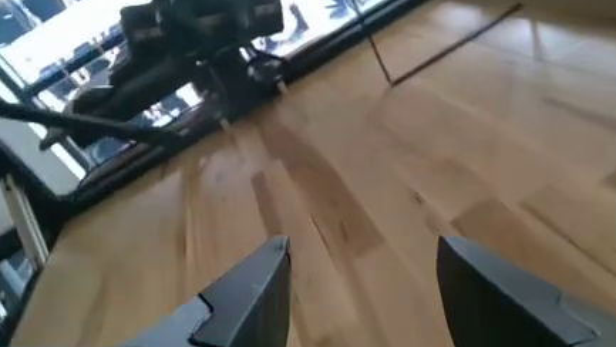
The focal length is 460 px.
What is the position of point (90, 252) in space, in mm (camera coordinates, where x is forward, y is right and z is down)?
(589, -273, 99)

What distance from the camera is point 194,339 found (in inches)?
2.36

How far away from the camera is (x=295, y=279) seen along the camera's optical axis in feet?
1.196

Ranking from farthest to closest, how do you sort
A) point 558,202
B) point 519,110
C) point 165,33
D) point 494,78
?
point 165,33 > point 494,78 > point 519,110 > point 558,202

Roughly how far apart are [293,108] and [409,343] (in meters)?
0.432

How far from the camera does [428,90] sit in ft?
1.658

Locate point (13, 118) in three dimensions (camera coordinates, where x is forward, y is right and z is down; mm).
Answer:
(678, -424, -79)

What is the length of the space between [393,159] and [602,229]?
19.6 centimetres

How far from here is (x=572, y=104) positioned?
0.370 metres

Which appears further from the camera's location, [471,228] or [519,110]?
[519,110]

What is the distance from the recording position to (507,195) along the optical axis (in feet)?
1.071

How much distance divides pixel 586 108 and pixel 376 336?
0.248 m

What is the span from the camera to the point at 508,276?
0.263 feet

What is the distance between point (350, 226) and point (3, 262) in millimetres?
671

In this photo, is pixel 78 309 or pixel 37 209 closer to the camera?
pixel 78 309

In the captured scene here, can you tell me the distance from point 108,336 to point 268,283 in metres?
0.408

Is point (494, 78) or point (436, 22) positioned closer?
point (494, 78)

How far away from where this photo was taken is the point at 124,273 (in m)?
0.503

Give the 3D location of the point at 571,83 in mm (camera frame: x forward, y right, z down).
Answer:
(393, 231, -79)

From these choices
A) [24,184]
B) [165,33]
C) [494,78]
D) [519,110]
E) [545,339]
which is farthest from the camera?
[24,184]

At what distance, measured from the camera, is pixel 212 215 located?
0.515 m

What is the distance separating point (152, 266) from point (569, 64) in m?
0.455

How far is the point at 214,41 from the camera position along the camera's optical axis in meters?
0.549
